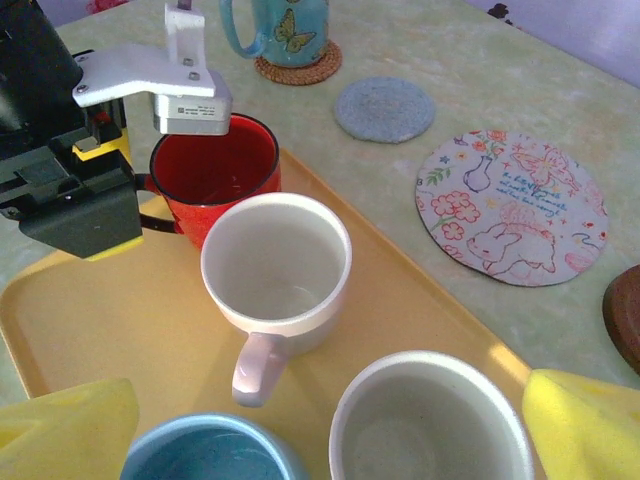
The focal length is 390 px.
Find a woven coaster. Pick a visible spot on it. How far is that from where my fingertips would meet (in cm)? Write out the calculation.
Where the fingertips would meet: at (330, 393), depth: about 9.3 cm
Woven coaster: at (301, 72), depth: about 45.7 cm
Ahead = object depth - fingertip depth = 45.7 - 9.3 = 36.4 cm
Right of the fingertips: about -2.7 cm
Down from the fingertips: about -23.4 cm
Total distance = sqrt(ahead^2 + right^2 + down^2) = sqrt(36.4^2 + (-2.7)^2 + (-23.4)^2) = 43.4 cm
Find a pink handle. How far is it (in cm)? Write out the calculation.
Location: (261, 369)
Opposite edges: (240, 404), (274, 335)
Size in pixels = sqrt((274 - 240)^2 + (404 - 335)^2) = 77 px
Real size: about 3.7 cm
Depth = focal length * real size / size in pixels = 390 * 3.7 / 77 = 18.7 cm
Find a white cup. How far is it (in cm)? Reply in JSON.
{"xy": [430, 431], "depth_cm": 23.7}
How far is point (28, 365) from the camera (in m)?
0.271
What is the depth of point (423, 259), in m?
0.328
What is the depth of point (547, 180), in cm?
37.3
